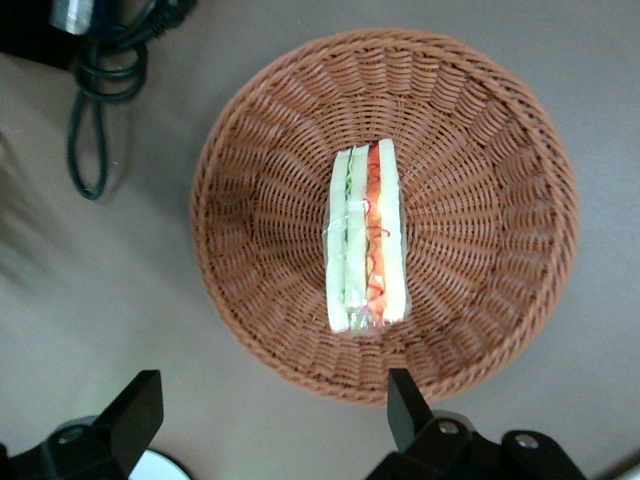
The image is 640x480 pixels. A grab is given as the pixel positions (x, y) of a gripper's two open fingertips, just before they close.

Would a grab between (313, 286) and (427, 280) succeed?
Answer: Yes

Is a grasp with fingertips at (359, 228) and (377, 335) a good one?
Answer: No

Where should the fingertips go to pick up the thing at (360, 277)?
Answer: [[299, 256], [429, 242]]

